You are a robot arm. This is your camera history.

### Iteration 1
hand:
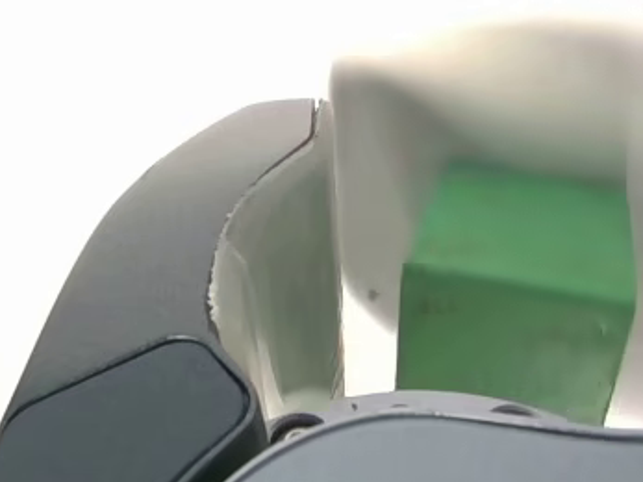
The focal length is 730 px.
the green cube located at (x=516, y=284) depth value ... 12.7cm.

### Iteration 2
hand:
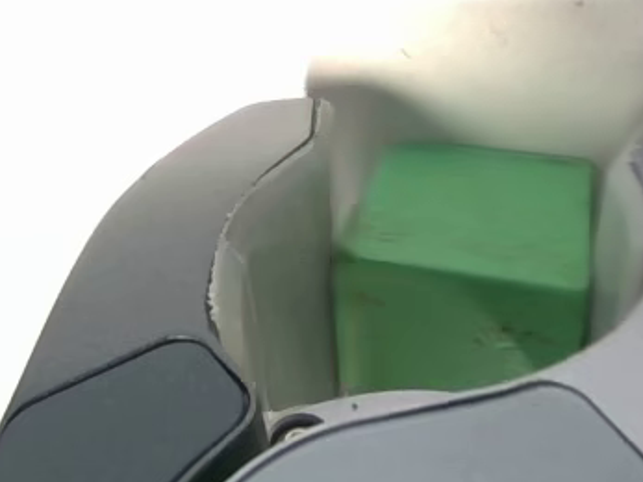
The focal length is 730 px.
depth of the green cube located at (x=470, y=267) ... 11.3cm.

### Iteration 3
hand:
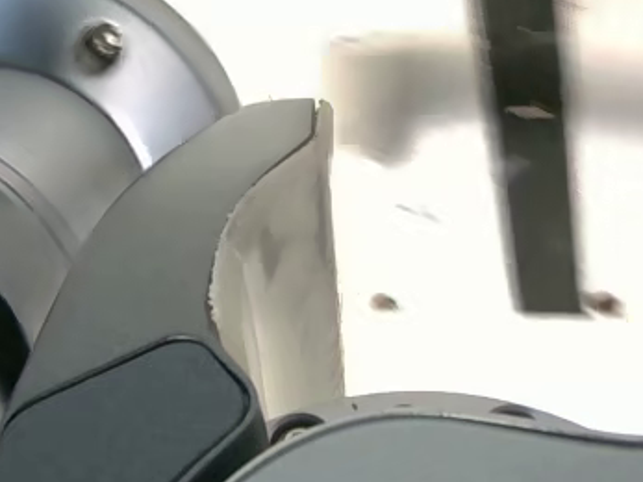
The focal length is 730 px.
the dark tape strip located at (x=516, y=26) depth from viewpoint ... 16.3cm.
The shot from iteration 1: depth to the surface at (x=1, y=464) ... 6.7cm.
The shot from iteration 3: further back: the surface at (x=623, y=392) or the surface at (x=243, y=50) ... The surface at (x=623, y=392).
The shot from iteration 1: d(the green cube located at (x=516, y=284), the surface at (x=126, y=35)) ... 10.7cm.
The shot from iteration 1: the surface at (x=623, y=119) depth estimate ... 14.4cm.
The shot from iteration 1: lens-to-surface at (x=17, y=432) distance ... 6.9cm.
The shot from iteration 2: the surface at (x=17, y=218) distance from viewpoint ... 20.5cm.
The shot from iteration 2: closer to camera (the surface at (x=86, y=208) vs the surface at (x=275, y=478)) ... The surface at (x=275, y=478).
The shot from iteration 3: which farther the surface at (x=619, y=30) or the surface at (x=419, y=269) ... The surface at (x=419, y=269).
